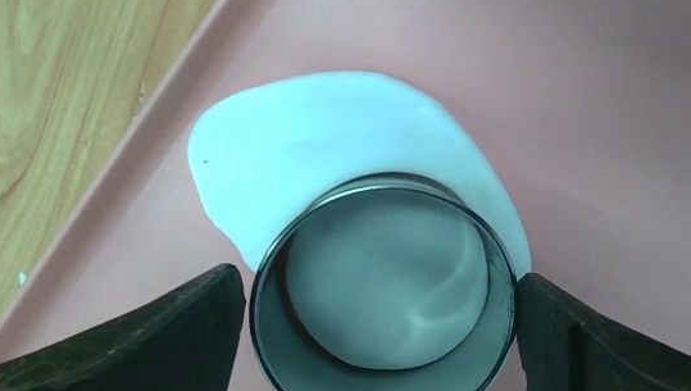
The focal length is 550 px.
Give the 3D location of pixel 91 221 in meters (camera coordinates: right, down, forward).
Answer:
(-0.080, 0.008, 0.183)

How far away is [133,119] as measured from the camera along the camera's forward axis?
17.6 centimetres

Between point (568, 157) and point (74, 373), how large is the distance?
142mm

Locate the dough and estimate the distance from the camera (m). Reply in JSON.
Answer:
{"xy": [322, 139], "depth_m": 0.169}

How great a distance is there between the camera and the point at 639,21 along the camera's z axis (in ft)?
0.511

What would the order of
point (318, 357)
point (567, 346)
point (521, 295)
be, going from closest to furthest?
point (567, 346) < point (521, 295) < point (318, 357)

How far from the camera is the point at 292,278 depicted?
17.6cm

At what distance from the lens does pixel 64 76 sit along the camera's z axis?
0.576 feet

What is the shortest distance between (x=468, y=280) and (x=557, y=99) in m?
0.062

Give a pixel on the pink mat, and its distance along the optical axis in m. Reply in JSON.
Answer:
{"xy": [681, 107], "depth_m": 0.158}

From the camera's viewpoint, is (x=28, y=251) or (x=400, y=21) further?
(x=28, y=251)

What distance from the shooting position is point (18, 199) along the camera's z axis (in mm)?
184

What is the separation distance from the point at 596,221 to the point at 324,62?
0.097m

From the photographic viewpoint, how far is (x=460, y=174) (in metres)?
0.165

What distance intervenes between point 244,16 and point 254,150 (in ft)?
0.130

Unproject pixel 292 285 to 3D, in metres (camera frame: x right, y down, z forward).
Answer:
(-0.016, 0.029, 0.177)

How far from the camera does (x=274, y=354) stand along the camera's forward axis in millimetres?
155

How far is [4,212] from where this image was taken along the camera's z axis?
0.185 m

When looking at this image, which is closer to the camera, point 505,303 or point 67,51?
point 505,303
